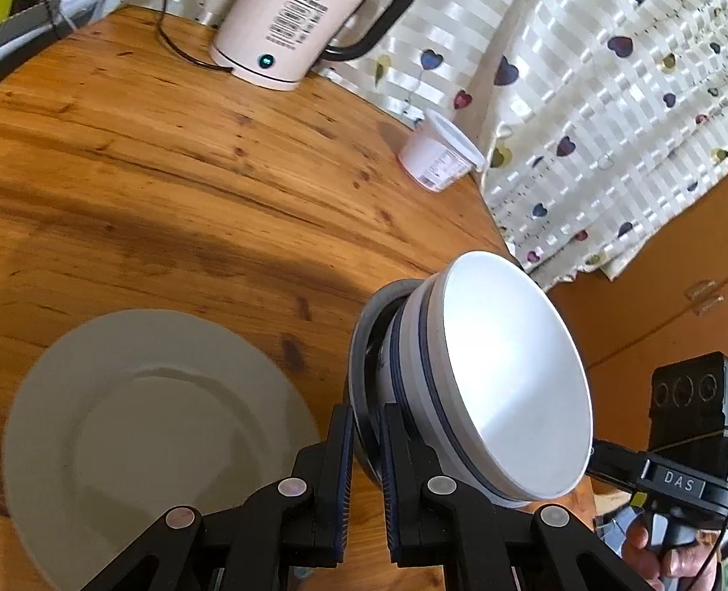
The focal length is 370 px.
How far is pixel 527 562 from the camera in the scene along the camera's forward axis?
0.194 ft

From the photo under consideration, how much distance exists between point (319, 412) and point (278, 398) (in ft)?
0.176

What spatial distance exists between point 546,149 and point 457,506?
2.782ft

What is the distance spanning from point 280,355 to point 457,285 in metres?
0.126

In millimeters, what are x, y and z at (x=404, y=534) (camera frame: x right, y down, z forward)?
(9, 51, 66)

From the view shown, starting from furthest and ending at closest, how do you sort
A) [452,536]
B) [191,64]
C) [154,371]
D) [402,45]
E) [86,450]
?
[402,45]
[191,64]
[154,371]
[86,450]
[452,536]

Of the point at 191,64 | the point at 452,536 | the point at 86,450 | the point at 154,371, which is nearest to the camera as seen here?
the point at 452,536

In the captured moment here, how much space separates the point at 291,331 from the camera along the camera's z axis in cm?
23.9

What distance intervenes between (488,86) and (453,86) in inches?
2.93

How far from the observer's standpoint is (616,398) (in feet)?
2.905

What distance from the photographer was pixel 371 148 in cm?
49.0

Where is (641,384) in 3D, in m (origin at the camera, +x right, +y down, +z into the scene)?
(0.827, 0.246, 0.826)

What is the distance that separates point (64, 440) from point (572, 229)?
1.176m

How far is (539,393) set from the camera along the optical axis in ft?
0.526

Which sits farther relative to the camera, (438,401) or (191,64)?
(191,64)

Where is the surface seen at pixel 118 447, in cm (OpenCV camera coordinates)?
(-10.4, 6.2, 11.7)

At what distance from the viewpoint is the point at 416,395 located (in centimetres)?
11.6

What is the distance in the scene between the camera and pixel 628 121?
2.302 ft

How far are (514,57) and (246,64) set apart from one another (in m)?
0.485

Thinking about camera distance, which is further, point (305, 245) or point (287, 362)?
point (305, 245)

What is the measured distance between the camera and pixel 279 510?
68 mm

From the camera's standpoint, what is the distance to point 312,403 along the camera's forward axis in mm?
218

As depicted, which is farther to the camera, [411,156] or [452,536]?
[411,156]
